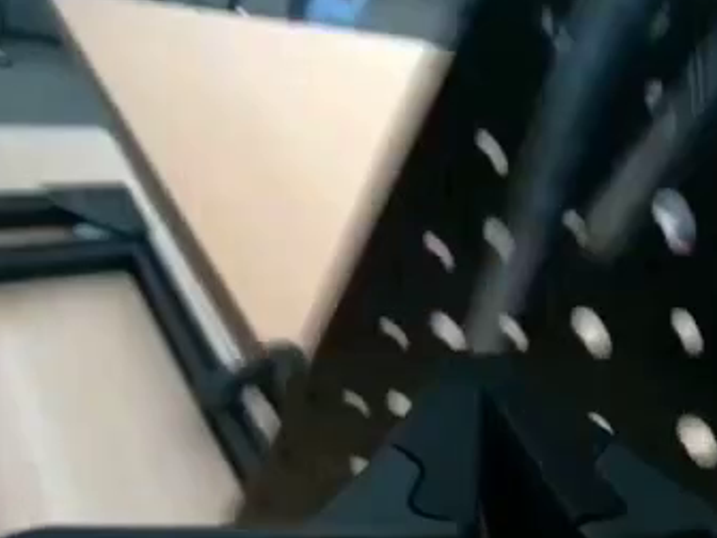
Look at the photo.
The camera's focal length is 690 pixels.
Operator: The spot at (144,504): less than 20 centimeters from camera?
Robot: No
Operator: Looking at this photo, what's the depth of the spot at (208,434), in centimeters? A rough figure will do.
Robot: 42 centimeters
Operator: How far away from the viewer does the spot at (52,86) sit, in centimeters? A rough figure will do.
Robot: 213 centimeters
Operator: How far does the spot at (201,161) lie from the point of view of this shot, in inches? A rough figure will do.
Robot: 27 inches
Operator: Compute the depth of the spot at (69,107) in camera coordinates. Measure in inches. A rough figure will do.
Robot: 82 inches
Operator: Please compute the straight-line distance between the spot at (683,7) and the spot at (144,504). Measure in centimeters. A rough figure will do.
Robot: 36 centimeters
